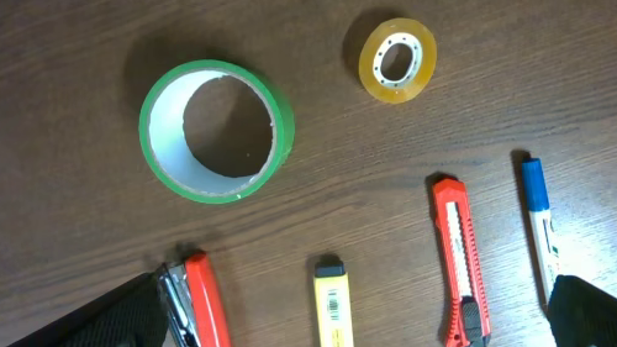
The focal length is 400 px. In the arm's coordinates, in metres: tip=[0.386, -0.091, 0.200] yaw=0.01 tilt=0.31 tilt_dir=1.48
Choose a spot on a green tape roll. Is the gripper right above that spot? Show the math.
Green tape roll: pixel (209, 187)
Going straight down, the gripper lands at: (353, 161)
Error right in the picture ≈ -0.095 m
Error up in the picture ≈ -0.012 m
Picture right, in the arm's axes = (cos(yaw), sin(yaw)) = (cos(0.01), sin(0.01)) = (1.000, 0.010)
Picture up, in the arm's axes = (-sin(yaw), cos(yaw)) = (-0.010, 1.000)
Move = error right × picture right + error up × picture up = -0.095 × (1.000, 0.010) + (-0.012) × (-0.010, 1.000) = (-0.095, -0.013) m
Target = tip + move = (0.386, -0.091) + (-0.095, -0.013) = (0.291, -0.104) m
Length of the move = √((-0.095)² + (-0.013)²) = 0.096 m
Lined up (within 0.02 m)? 0.096 ≥ 0.02, so no
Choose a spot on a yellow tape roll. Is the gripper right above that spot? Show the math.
Yellow tape roll: pixel (401, 31)
Going straight down, the gripper lands at: (353, 161)
Error right in the picture ≈ 0.032 m
Error up in the picture ≈ 0.092 m
Picture right, in the arm's axes = (cos(yaw), sin(yaw)) = (cos(0.01), sin(0.01)) = (1.000, 0.010)
Picture up, in the arm's axes = (-sin(yaw), cos(yaw)) = (-0.010, 1.000)
Move = error right × picture right + error up × picture up = 0.032 × (1.000, 0.010) + 0.092 × (-0.010, 1.000) = (0.031, 0.092) m
Target = tip + move = (0.386, -0.091) + (0.031, 0.092) = (0.417, 0.001) m
Length of the move = √(0.031² + 0.092²) = 0.097 m
Lined up (within 0.02 m)? 0.097 ≥ 0.02, so no
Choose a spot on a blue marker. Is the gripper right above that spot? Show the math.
Blue marker: pixel (532, 166)
Going straight down, the gripper lands at: (353, 161)
Error right in the picture ≈ 0.131 m
Error up in the picture ≈ -0.002 m
Picture right, in the arm's axes = (cos(yaw), sin(yaw)) = (cos(0.01), sin(0.01)) = (1.000, 0.010)
Picture up, in the arm's axes = (-sin(yaw), cos(yaw)) = (-0.010, 1.000)
Move = error right × picture right + error up × picture up = 0.131 × (1.000, 0.010) + (-0.002) × (-0.010, 1.000) = (0.131, -0.001) m
Target = tip + move = (0.386, -0.091) + (0.131, -0.001) = (0.517, -0.092) m
Length of the move = √(0.131² + (-0.001)²) = 0.131 m
Lined up (within 0.02 m)? 0.131 ≥ 0.02, so no
